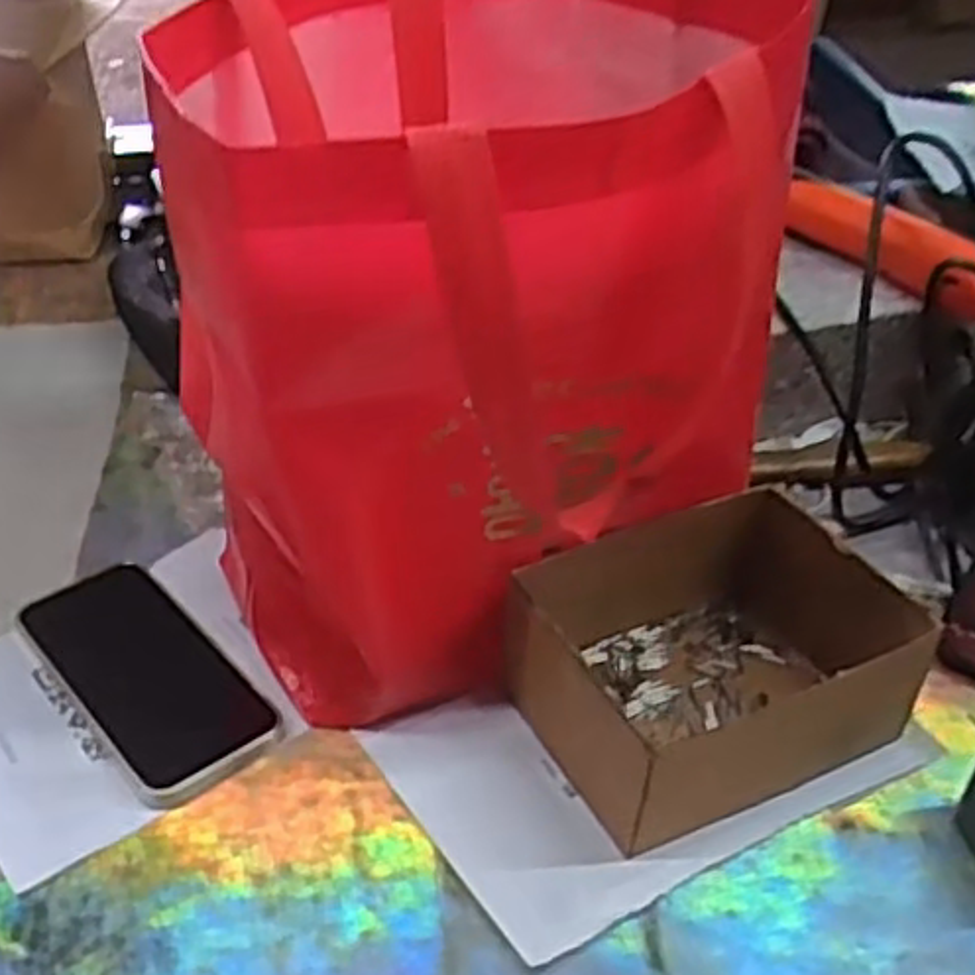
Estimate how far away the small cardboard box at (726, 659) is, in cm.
53.3
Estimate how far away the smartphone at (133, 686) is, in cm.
57.1
